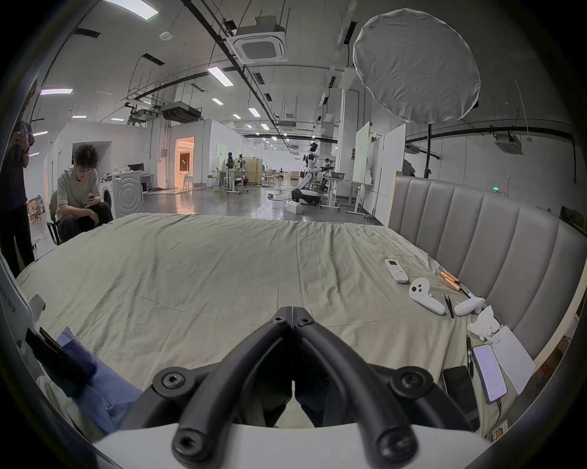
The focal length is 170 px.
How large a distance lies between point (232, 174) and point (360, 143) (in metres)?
4.296

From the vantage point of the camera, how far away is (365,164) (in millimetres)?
3366

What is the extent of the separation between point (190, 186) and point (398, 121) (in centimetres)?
858.5

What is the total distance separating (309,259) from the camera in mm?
584

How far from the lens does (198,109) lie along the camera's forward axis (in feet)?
17.233

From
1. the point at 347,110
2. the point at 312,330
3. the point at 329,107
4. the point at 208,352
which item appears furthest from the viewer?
the point at 329,107

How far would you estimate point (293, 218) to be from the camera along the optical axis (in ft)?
9.914

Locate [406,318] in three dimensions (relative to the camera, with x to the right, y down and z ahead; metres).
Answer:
(0.268, 0.199, 0.325)

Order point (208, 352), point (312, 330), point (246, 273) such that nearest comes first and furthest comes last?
point (312, 330) < point (208, 352) < point (246, 273)

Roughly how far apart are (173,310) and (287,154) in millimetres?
6987

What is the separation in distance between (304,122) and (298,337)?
26.318ft

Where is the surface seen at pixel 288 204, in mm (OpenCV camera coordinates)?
(-108, -595, 3325)

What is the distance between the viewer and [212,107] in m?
5.537

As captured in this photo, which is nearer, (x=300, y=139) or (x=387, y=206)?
(x=387, y=206)

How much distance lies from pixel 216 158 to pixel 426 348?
301.53 inches

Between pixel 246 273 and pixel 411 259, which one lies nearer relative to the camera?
pixel 246 273

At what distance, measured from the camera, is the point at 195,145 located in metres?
5.681

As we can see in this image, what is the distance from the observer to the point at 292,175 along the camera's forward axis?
640.4 centimetres

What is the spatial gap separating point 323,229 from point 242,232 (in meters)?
0.413

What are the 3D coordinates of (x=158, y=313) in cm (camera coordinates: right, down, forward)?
(-29.3, 17.0, 27.5)

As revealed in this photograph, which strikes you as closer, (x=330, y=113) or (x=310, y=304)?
(x=310, y=304)

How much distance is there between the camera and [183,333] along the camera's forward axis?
251 mm

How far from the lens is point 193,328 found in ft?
0.883
